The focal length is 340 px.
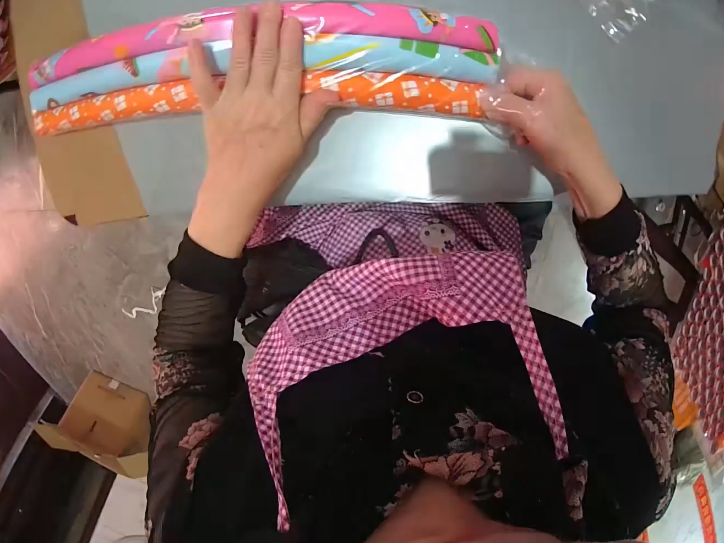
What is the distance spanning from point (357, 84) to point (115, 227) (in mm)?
993

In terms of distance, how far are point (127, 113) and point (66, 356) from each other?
1.756 meters

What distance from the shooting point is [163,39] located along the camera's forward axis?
0.631 feet

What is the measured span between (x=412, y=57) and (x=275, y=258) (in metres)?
0.267

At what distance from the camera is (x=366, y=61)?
229 millimetres

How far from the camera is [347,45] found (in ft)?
0.719

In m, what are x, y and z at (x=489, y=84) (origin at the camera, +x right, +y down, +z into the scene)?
(0.111, -0.151, 0.237)

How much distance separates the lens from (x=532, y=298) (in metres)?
0.999

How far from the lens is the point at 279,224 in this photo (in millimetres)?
380

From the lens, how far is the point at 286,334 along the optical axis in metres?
0.251

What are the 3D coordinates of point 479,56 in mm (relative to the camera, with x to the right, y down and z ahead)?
(100, -168, 221)

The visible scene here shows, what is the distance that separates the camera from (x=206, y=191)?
0.257 m

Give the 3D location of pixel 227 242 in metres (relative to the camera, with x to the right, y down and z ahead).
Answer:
(-0.115, -0.025, 0.276)

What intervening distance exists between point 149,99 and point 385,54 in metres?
0.205

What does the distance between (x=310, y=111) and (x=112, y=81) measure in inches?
7.46

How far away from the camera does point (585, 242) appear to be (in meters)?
0.279

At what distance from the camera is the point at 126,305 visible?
41.78 inches
